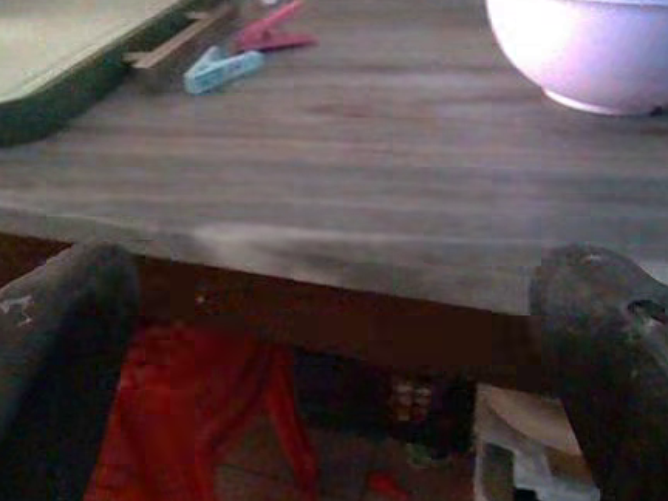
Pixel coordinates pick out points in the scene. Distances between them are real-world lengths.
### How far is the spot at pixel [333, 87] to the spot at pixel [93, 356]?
29.7 cm

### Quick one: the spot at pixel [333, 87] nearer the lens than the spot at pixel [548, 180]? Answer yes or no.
no

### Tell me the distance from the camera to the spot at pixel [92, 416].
8.1 cm

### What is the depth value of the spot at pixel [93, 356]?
8.1 cm

